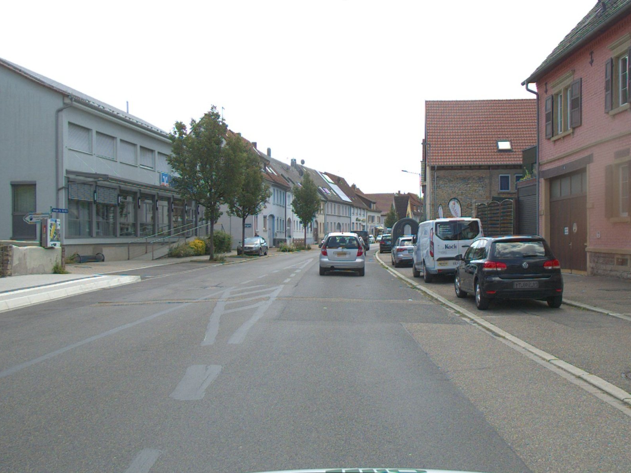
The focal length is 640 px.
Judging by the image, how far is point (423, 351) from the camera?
8548 millimetres

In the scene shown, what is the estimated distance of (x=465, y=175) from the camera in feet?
176

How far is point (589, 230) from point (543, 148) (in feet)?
16.0

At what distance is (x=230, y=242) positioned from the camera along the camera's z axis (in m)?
52.6

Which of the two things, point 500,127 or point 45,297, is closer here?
point 45,297

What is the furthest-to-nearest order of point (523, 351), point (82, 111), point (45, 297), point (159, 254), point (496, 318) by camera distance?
point (159, 254) > point (82, 111) > point (45, 297) > point (496, 318) > point (523, 351)

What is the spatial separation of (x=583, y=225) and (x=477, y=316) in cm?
1128

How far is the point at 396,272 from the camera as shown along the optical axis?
2714cm

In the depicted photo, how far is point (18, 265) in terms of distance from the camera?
22967mm

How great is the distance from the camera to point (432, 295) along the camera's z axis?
1689 cm

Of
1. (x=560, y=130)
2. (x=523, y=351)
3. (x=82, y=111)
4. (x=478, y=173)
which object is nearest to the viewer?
(x=523, y=351)

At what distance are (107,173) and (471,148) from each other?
101 feet

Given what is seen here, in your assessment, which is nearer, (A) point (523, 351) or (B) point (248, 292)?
(A) point (523, 351)

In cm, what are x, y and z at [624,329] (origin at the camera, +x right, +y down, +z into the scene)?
(492, 142, 994)

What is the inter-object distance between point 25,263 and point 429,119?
134 ft

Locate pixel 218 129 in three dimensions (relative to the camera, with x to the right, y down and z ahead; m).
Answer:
(-6.05, -6.34, 39.92)

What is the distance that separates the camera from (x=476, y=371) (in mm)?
7283

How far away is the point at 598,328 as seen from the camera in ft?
33.6

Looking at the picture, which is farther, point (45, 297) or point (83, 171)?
point (83, 171)

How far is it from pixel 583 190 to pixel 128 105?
5020cm

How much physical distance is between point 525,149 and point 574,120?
110 ft

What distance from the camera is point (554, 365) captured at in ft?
25.4

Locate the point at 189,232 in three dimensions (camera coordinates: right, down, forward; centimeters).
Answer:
(-1003, -27, 5103)
